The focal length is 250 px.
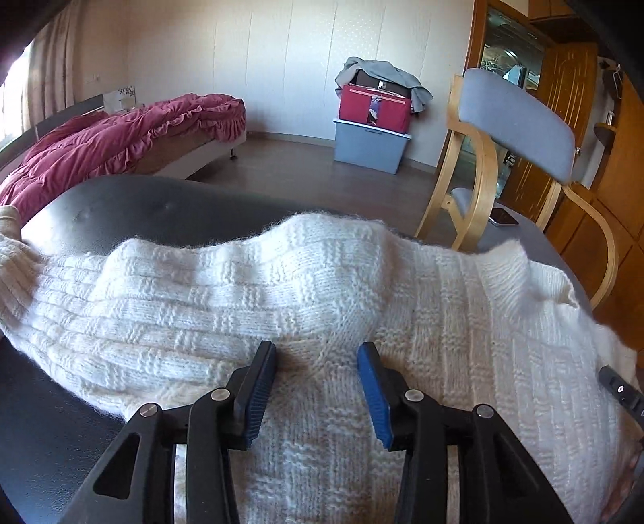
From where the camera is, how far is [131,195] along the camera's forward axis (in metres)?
0.23

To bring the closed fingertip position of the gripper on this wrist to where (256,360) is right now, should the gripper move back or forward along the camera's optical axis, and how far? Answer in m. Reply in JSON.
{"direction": "back", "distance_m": 0.033}

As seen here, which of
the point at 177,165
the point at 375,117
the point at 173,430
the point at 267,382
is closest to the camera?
the point at 173,430

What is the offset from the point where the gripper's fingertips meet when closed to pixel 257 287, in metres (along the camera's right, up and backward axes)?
(-0.033, 0.032, -0.005)

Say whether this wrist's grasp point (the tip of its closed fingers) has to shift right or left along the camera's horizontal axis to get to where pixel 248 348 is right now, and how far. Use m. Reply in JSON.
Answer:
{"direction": "left", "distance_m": 0.033}

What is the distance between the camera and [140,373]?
0.09 metres

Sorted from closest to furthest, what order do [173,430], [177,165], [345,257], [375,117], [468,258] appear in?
[173,430], [345,257], [468,258], [177,165], [375,117]

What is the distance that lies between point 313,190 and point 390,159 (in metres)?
0.74

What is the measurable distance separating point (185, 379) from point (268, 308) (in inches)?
2.21

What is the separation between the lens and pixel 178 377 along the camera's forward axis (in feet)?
0.32

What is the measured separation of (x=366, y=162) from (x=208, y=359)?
6.283ft

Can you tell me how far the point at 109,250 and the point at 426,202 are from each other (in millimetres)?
1696

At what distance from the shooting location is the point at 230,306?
0.415ft

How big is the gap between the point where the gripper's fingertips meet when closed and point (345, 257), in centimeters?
5.2

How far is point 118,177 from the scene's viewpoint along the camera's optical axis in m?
0.27

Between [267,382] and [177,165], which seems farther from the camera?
[177,165]

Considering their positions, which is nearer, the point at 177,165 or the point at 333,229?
the point at 333,229

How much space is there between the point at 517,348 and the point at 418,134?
2.21 m

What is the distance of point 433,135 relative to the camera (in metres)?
1.70

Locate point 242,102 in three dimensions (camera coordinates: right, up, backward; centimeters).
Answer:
(-51.7, 123.2, -131.5)

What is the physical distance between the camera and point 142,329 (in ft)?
0.35

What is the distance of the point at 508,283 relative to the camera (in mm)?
150

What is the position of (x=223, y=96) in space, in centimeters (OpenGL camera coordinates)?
(-62.9, 123.3, -121.4)

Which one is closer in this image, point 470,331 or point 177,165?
point 470,331

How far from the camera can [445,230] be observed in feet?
4.09

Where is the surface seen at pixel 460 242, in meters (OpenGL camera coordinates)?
(0.247, 0.070, -0.377)

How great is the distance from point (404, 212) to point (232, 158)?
4.291ft
